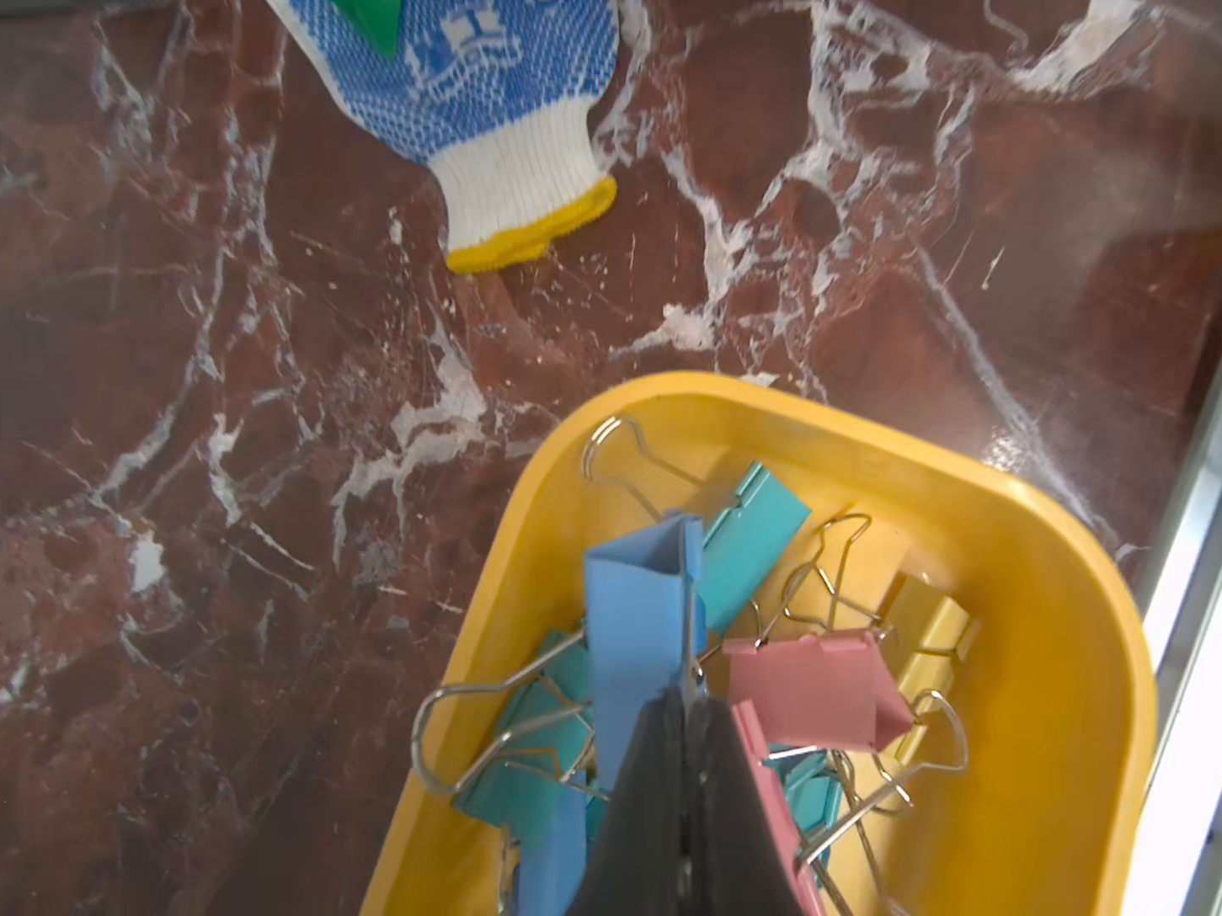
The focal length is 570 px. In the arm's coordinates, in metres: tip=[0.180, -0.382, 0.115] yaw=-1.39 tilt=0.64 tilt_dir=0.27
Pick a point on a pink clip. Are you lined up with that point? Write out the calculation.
Pink clip: at (807, 684)
Where the gripper would land if lowered straight down: (705, 620)
Offset right in the image ≈ 0.028 m
Offset up in the image ≈ -0.009 m
Image right, in the arm's axes = (cos(yaw), sin(yaw)) = (cos(-1.39), sin(-1.39)) = (0.180, -0.984)
Image up, in the arm's axes = (-sin(yaw), cos(yaw)) = (0.984, 0.180)
Move = offset right × image right + offset up × image up = 0.028 × (0.180, -0.984) + (-0.009) × (0.984, 0.180) = (-0.004, -0.029) m
Goal = tip + move = (0.180, -0.382) + (-0.004, -0.029) = (0.176, -0.411) m
Length of the move = √((-0.004)² + (-0.029)²) = 0.029 m
Lined up (within 0.02 m)? 0.029 ≥ 0.02, so no
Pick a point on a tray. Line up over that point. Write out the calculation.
Tray: at (1089, 605)
Where the gripper would land if lowered straight down: (705, 620)
Offset right in the image ≈ 0.098 m
Offset up in the image ≈ 0.010 m
Image right, in the arm's axes = (cos(yaw), sin(yaw)) = (cos(-1.39), sin(-1.39)) = (0.180, -0.984)
Image up, in the arm's axes = (-sin(yaw), cos(yaw)) = (0.984, 0.180)
Move = offset right × image right + offset up × image up = 0.098 × (0.180, -0.984) + 0.010 × (0.984, 0.180) = (0.027, -0.095) m
Goal = tip + move = (0.180, -0.382) + (0.027, -0.095) = (0.207, -0.477) m
Length of the move = √(0.027² + (-0.095)²) = 0.099 m
Lined up before the move (within 0.02 m)? 0.099 ≥ 0.02, so no
